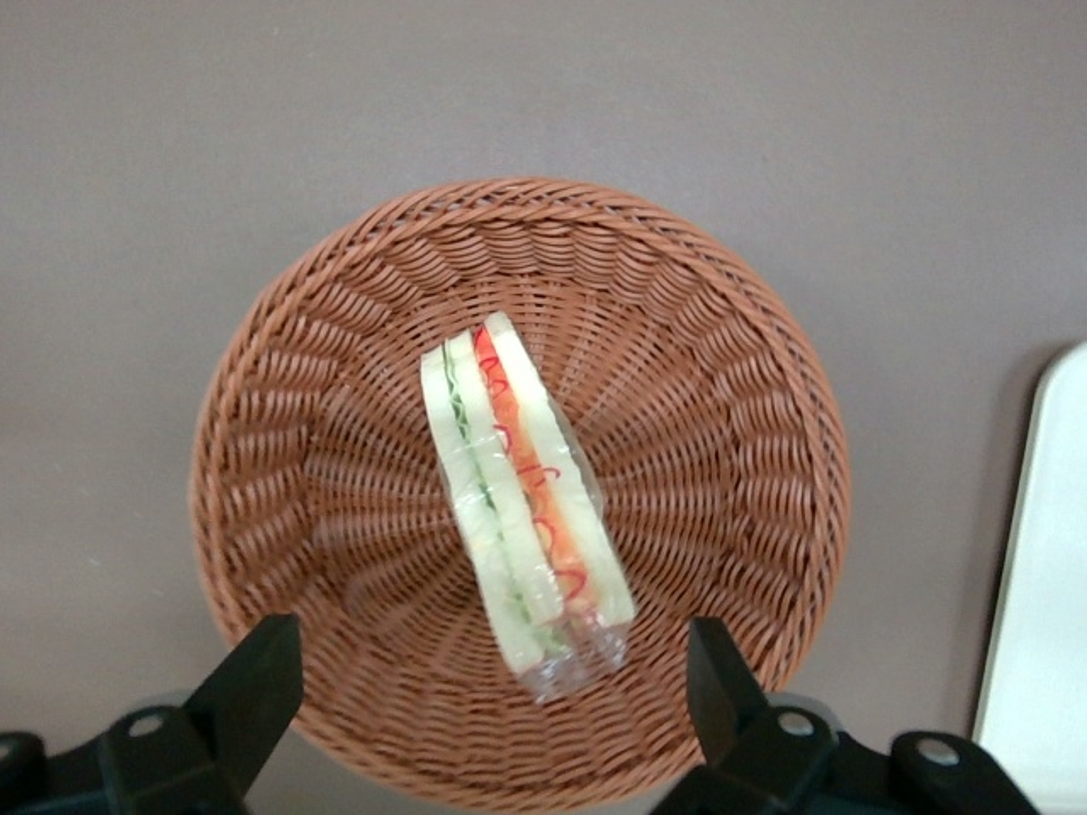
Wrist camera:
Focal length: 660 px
In the frame, the basket at [321, 338] relative to the sandwich is on the left.
Along the image's vertical axis, the sandwich is displaced from the basket at [321, 338] in this direction: down.
